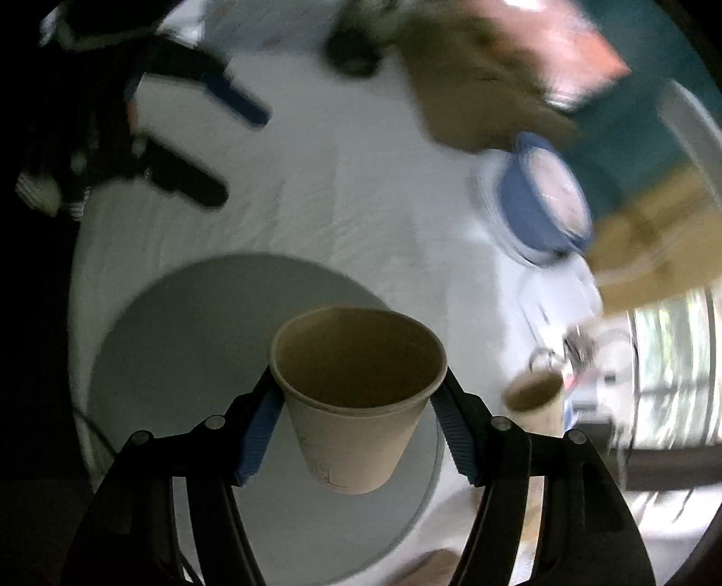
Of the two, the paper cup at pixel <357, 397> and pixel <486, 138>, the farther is pixel <486, 138>.
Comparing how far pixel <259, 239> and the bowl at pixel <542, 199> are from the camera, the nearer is pixel <259, 239>.
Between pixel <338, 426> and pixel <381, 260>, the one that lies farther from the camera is pixel <381, 260>.
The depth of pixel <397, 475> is seven inches.
